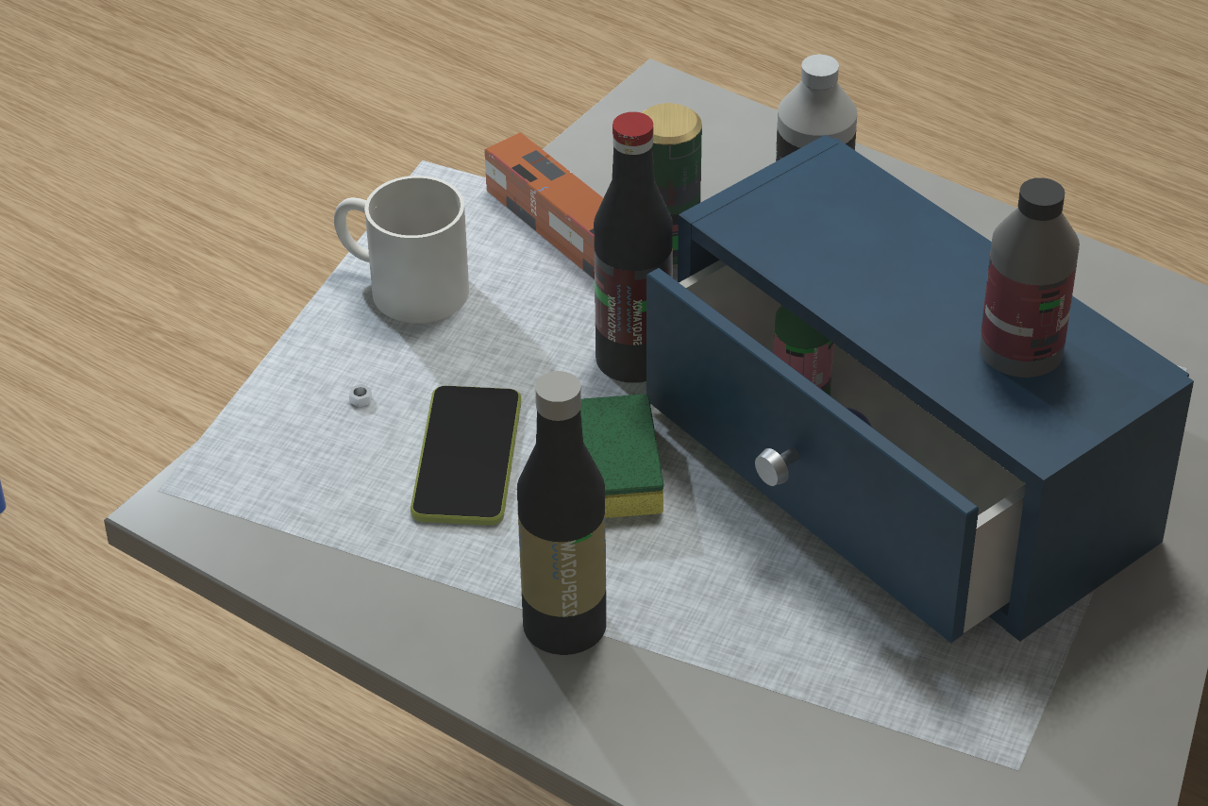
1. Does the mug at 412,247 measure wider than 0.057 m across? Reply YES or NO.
YES
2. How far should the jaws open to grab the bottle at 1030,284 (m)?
approximately 0.06 m
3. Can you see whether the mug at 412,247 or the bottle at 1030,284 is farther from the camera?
the mug
